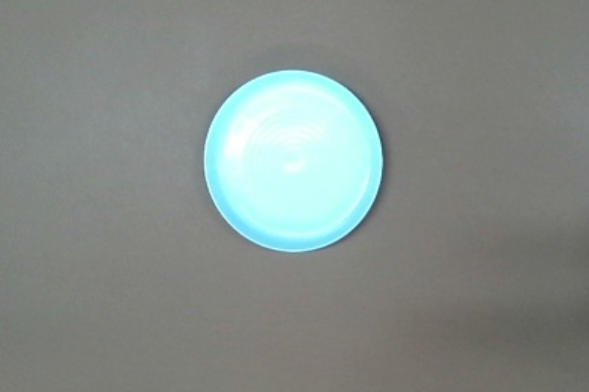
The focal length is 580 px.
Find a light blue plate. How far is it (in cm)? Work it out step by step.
Location: (292, 150)
Opposite edges: (293, 71), (293, 251)
Apparent size = 251 - 71 = 180 px
Actual size ~ 18.5 cm
Depth = focal length * actual size / apparent size = 580 * 18.5 / 180 = 59.6 cm
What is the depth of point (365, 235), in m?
0.63
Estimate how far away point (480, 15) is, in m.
0.59
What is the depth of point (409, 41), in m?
0.59
